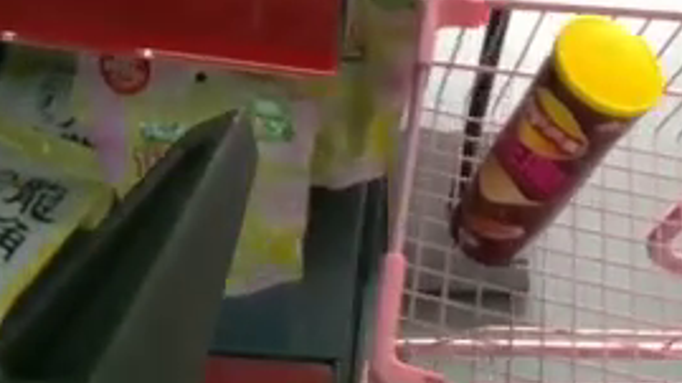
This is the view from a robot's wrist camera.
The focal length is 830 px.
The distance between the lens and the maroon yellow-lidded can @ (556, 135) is 486 mm.
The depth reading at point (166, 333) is 99 mm.
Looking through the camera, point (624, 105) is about 450 mm away.
